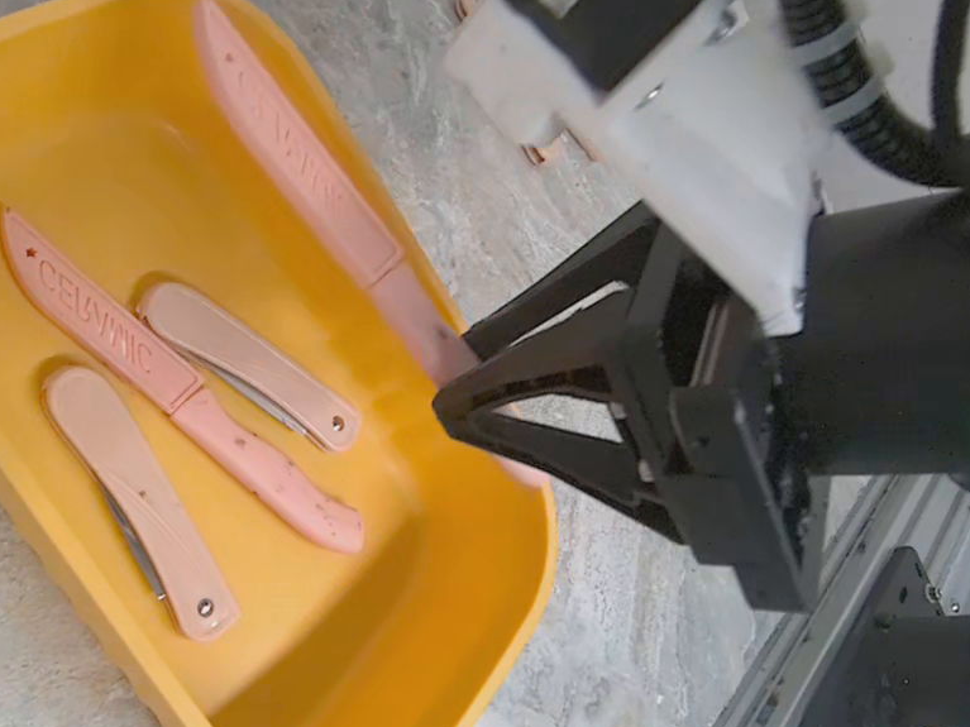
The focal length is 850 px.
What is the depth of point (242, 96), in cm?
24.7
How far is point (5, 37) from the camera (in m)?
0.23
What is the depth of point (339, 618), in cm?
32.3
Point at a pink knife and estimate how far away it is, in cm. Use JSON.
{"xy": [51, 280], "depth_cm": 28.4}
